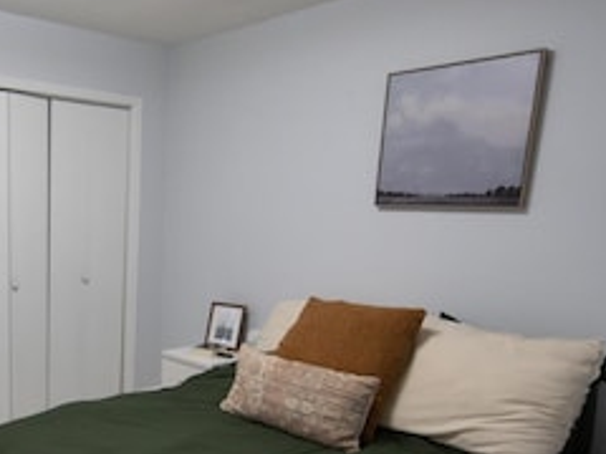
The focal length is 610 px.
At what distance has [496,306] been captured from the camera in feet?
9.38

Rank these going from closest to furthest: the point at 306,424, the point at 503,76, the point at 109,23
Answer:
the point at 306,424 < the point at 503,76 < the point at 109,23

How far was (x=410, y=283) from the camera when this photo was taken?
3.04m

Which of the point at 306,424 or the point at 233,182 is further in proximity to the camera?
the point at 233,182

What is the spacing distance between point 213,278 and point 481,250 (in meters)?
1.50

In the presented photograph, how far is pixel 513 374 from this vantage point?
2340mm

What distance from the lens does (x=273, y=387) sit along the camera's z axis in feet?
7.51

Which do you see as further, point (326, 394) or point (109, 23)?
point (109, 23)

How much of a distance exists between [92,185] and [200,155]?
69cm

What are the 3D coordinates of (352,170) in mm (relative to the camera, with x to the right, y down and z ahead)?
(175, -251, 3216)

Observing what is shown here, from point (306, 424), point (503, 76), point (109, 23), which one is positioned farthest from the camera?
point (109, 23)

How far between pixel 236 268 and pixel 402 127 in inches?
46.3

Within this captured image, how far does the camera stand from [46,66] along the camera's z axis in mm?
3256

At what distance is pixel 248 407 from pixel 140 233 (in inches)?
73.3

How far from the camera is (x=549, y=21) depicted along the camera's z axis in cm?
279

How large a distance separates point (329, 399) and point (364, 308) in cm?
49

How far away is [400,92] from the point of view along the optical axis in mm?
3069

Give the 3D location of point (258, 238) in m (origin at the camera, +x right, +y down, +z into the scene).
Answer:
(-0.28, 0.07, 3.53)

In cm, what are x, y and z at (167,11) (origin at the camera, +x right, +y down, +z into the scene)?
(-73, -110, 324)

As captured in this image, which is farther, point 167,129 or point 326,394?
point 167,129

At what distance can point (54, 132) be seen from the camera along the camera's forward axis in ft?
10.9

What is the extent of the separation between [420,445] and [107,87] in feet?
8.53

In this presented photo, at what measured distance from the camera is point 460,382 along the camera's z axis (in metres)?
2.37
